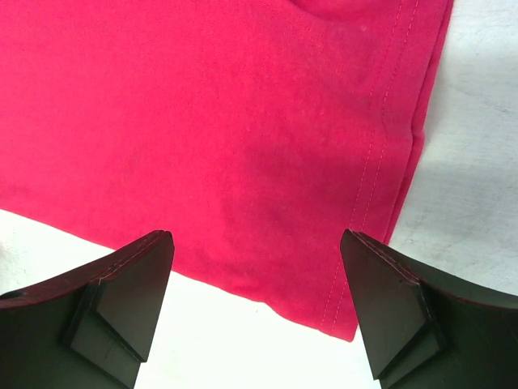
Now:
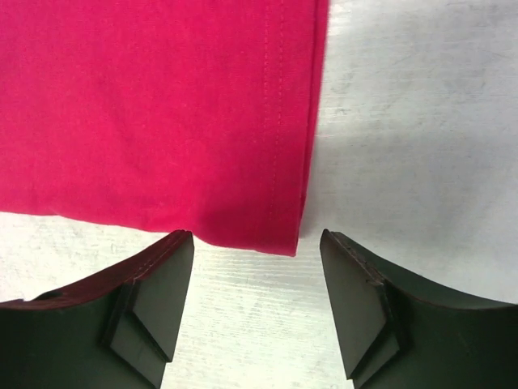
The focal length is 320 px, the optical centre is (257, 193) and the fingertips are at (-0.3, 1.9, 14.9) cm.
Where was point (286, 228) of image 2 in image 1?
[347, 314]
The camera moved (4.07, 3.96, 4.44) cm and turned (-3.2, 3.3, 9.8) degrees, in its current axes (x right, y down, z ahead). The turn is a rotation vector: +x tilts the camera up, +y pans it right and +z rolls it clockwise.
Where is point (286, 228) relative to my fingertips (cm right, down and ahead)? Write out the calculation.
Match in image 1: (347, 314)
Lens distortion: small
Without the rotation = (347, 314) rotated by (3.2, -3.3, -9.8) degrees = (343, 277)
Parallax in x = 343 - 286 = 57 px
Pixels from centre = 343 - 257 = 86 px
Depth = (focal length * move right - pixels from centre * move ahead) / parallax = (320 * 4.07 - 86 * 4.44) / 57 = (1302.4 - 381.84) / 57 = 920.56 / 57 = 16.2 cm
Right of the camera = (x - centre x) * depth / focal length = (286 - 257) * 16.2 / 320 = 1.5 cm
Down from the camera = (y - centre y) * depth / focal length = (228 - 193) * 16.2 / 320 = 1.8 cm
Offset = (right, down, depth) - fingertips = (1.5, 1.8, 16.2) - (-0.3, 1.9, 14.9) = (1.8, -0.1, 1.3) cm
Would the fingertips close on that exact spot? maybe
